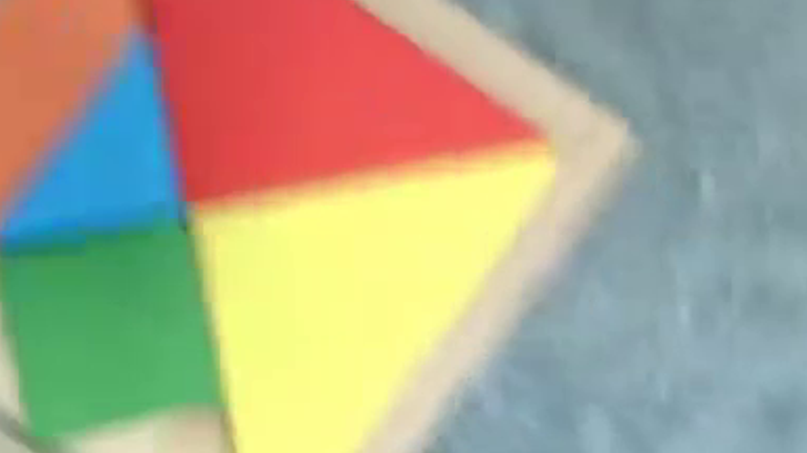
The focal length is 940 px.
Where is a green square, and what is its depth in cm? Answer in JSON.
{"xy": [110, 330], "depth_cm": 17.0}
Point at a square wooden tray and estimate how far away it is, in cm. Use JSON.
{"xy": [590, 147], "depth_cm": 17.5}
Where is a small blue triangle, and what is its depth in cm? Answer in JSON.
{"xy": [97, 170], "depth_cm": 16.9}
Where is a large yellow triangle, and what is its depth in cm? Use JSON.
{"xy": [349, 326], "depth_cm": 17.3}
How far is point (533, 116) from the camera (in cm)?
17.4
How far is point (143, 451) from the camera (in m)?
0.178
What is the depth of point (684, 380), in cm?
18.5
